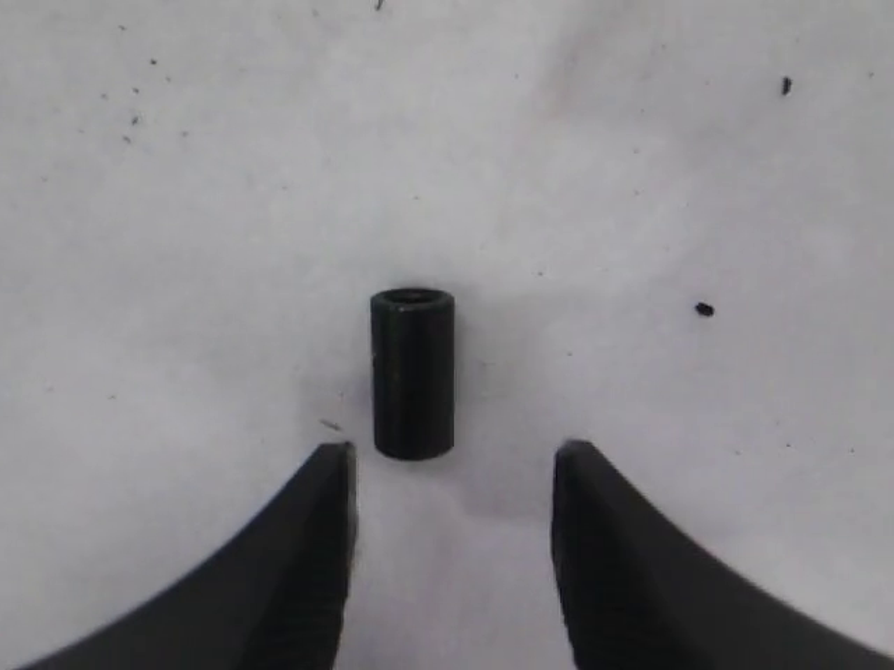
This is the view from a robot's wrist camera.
- How wide is the short black sleeve where the fingers would close on it? Give it in centimeters. Digits only.
= 1.8
- I'd like the real length of the short black sleeve, please. Give it in centimeters. Digits only.
= 3.8
- Could you estimate how far the short black sleeve is from the camera? Give it in centimeters. Digits only.
= 14.4
